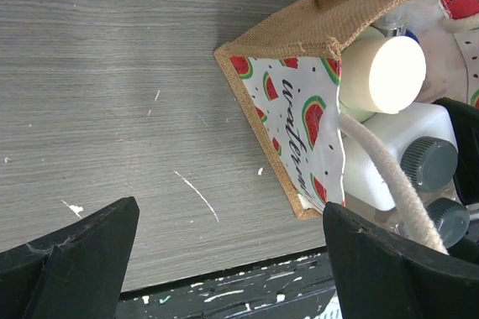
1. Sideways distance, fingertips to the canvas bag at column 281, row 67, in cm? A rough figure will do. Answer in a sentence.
The arm's lateral step to align the jaws with the canvas bag is 4 cm right.
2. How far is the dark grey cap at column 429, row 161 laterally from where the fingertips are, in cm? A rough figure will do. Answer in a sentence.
With respect to the gripper tips, the lateral displacement of the dark grey cap at column 429, row 161 is 12 cm right.
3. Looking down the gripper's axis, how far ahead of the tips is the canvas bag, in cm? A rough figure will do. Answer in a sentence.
Projected onto the approach axis, the distance from the fingertips to the canvas bag comes to 14 cm.
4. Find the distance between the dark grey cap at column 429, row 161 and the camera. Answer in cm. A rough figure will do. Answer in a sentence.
Measured from the camera, the dark grey cap at column 429, row 161 is 20 cm away.
